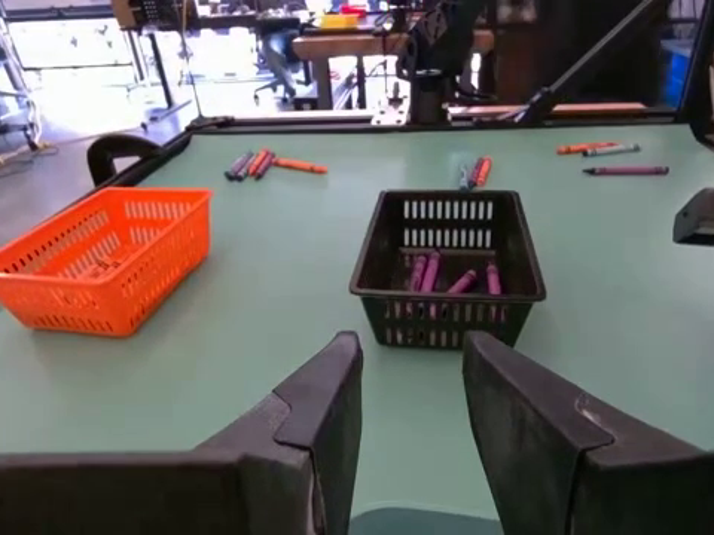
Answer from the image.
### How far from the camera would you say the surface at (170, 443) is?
275 mm

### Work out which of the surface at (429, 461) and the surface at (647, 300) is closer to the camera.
the surface at (429, 461)

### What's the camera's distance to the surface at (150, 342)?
350 mm

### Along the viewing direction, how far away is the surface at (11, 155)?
2774 mm

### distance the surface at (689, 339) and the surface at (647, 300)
44 mm

